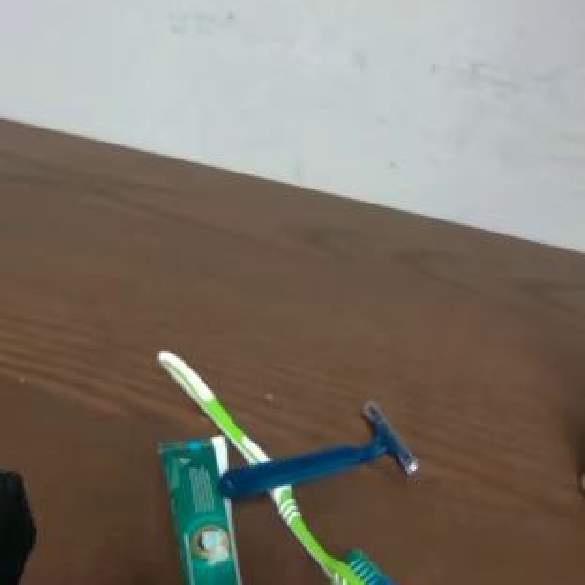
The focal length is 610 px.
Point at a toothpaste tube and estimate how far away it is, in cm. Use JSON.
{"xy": [194, 458], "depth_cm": 29.8}
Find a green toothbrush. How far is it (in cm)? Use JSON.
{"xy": [351, 574], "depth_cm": 26.5}
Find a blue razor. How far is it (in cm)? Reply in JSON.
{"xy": [248, 480], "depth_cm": 28.7}
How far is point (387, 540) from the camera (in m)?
0.293
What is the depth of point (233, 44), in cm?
56.9
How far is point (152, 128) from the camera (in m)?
0.624
